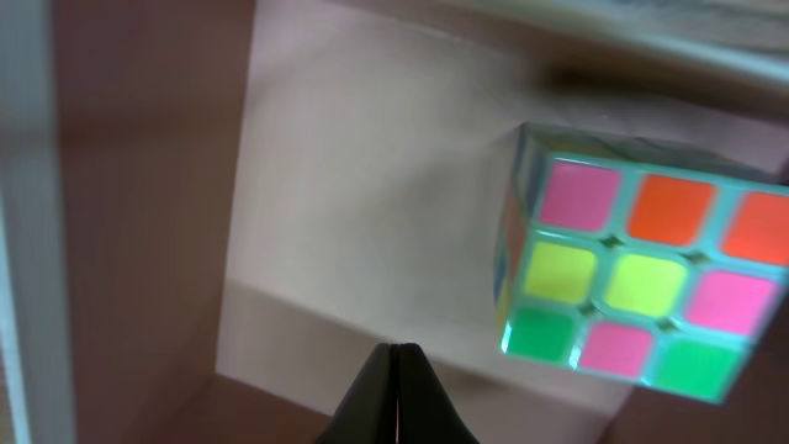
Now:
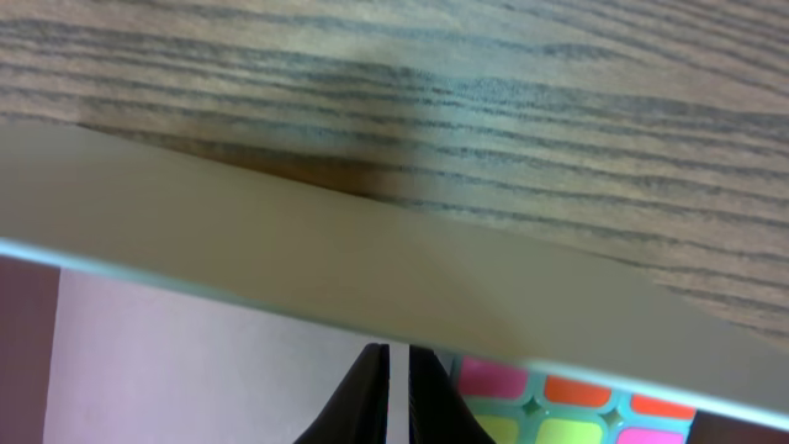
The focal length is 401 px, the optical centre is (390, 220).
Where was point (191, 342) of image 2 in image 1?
[347, 190]
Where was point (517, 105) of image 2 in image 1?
out of view
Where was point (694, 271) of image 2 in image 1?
out of view
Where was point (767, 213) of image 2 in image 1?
out of view
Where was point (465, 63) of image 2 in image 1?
out of view
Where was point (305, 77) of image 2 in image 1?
out of view
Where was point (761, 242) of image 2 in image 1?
out of view
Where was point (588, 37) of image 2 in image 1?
out of view
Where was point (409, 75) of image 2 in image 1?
out of view
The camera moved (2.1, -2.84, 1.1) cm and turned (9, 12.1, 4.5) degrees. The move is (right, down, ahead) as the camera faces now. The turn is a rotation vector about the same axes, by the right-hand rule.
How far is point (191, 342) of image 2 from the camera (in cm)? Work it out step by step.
Same point in image 1: (347, 190)
Lens distortion: small
Without the rotation = (347, 190) rotated by (-9, -12.1, -4.5) degrees = (258, 260)
Disparity in y = 260 - 342 = -82 px
Pixels from centre = 260 - 220 = 40 px
Depth = (focal length * move down - pixels from centre * move ahead) / disparity = (401 * (-2.84) - 40 * 1.1) / (-82) = (-1138.84 - 44) / (-82) = -1182.84 / (-82) = 14.4 cm
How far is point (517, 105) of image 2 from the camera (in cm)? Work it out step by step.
Same point in image 1: out of view, so can't triangulate
Depth ~ 13.1 cm
